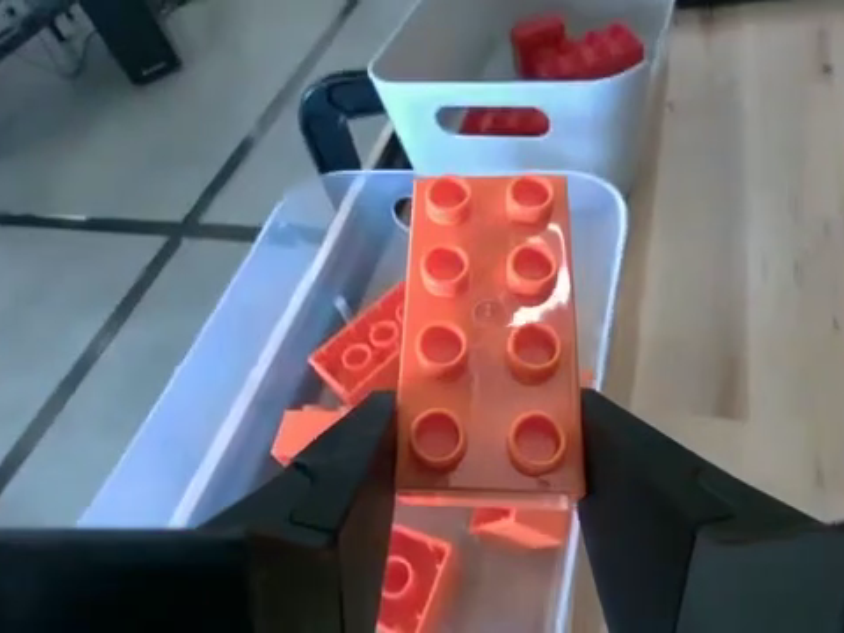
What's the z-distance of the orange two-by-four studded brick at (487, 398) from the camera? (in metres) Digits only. 0.097
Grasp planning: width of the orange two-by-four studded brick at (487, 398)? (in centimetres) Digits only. 3.1
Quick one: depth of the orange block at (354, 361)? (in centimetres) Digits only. 25.3
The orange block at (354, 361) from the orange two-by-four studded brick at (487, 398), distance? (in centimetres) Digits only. 16.2
